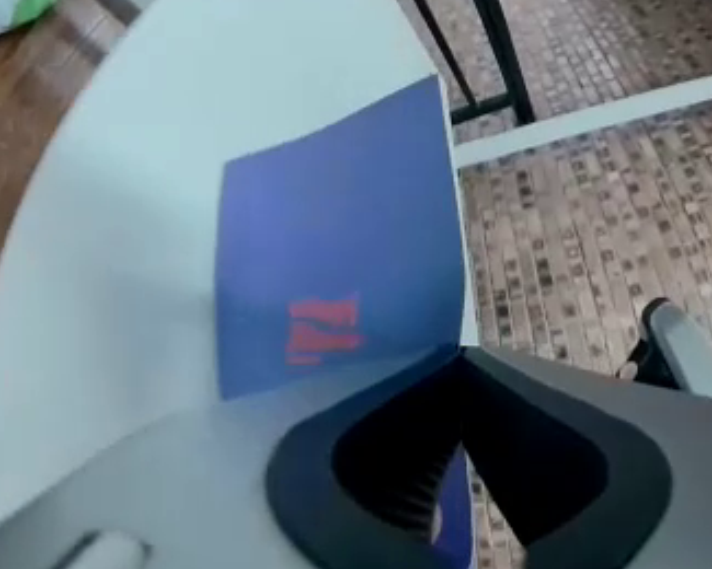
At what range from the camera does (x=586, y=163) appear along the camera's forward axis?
1052mm

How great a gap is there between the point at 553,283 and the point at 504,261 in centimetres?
21.1

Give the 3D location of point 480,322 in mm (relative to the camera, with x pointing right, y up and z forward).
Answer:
(461, -161, 1220)

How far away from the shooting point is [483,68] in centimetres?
144.4

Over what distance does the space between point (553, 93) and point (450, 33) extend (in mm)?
935

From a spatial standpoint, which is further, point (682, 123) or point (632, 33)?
point (632, 33)

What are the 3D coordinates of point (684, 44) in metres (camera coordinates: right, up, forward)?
(1.515, 1.077, 0.765)

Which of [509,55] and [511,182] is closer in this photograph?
[509,55]

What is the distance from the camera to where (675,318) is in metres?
0.155

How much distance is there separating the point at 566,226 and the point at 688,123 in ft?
2.375

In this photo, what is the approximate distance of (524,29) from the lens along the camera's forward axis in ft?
4.403

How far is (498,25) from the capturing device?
78.5cm

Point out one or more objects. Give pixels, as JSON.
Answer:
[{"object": "blue cover", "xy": [334, 237]}]

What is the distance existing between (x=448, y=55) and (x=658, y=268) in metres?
1.117

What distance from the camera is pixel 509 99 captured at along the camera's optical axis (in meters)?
1.111

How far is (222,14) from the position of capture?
215 millimetres

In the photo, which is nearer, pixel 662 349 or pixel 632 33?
pixel 662 349

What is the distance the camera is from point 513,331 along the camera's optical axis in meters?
1.150
